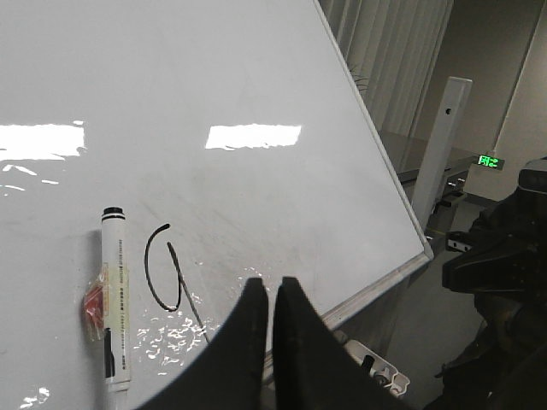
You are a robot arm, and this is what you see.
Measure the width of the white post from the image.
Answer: 41 millimetres
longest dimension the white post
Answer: 257 millimetres
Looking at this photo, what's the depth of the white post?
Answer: 733 millimetres
